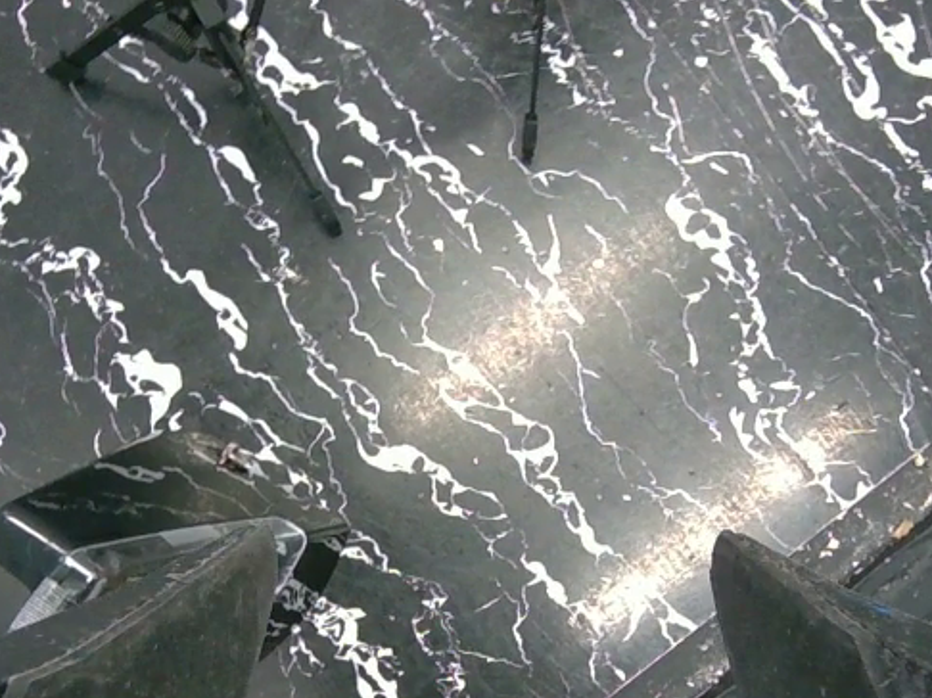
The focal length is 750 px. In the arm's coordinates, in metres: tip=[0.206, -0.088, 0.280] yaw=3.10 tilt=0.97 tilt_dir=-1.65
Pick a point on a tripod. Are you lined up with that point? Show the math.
Tripod: pixel (185, 39)
Spot straight below the gripper: (470, 534)
Gap right in the image ≈ -0.139 m
Gap up in the image ≈ 0.233 m
Image right, in the arm's axes = (cos(yaw), sin(yaw)) = (cos(3.10), sin(3.10)) = (-0.999, 0.042)
Image up, in the arm's axes = (-sin(yaw), cos(yaw)) = (-0.042, -0.999)
Move = gap right × image right + gap up × image up = -0.139 × (-0.999, 0.042) + 0.233 × (-0.042, -0.999) = (0.129, -0.239) m
Target = tip + move = (0.206, -0.088) + (0.129, -0.239) = (0.335, -0.327) m
Length of the move = √(0.129² + (-0.239)²) = 0.272 m
Lined up (within 0.02 m)? 0.272 ≥ 0.02, so no
